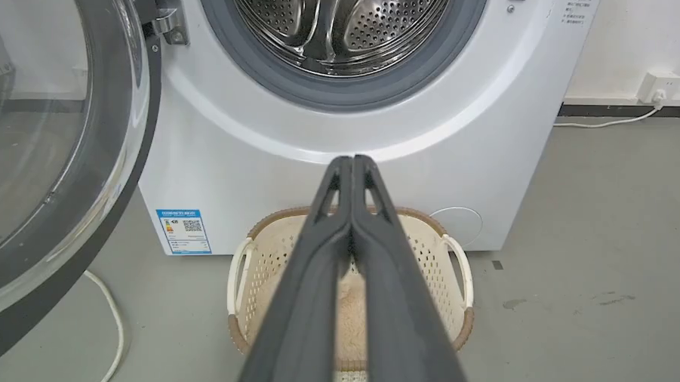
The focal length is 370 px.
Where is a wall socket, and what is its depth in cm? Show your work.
Pixel: (658, 80)
Edge pixels: (640, 87), (678, 87)
Apparent size = 678 - 640 = 38 px
True size: about 10.9 cm
Depth = focal length * true size / apparent size = 370 * 10.9 / 38 = 106.1 cm
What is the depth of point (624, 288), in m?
0.654
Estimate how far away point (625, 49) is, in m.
1.027
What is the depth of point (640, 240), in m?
0.746
